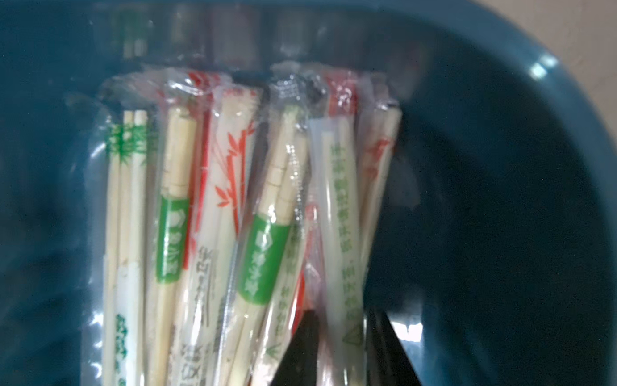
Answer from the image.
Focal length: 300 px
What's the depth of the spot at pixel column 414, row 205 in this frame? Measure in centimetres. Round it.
10 cm
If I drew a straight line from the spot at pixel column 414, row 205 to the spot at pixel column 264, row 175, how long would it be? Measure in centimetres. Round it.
5 cm
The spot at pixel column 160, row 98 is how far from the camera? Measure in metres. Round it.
0.10 m
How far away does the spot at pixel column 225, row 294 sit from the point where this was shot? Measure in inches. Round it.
4 in
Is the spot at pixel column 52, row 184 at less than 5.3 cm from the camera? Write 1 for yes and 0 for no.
0
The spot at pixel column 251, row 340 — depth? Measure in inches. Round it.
4 in
